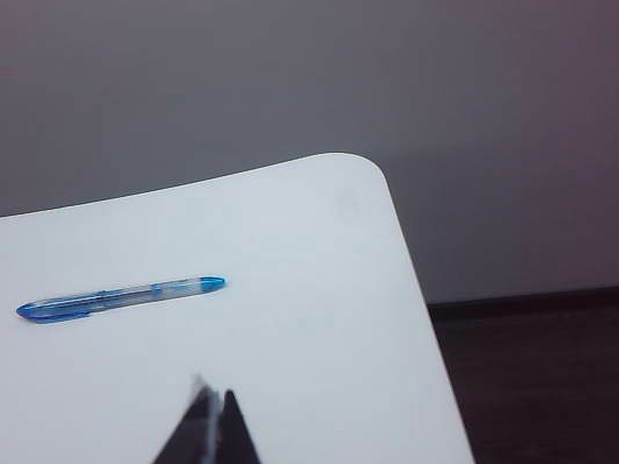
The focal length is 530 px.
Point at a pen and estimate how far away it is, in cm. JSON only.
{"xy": [64, 308], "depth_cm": 39.1}
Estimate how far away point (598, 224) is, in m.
0.940
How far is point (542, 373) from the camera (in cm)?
109.1
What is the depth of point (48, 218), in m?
0.481
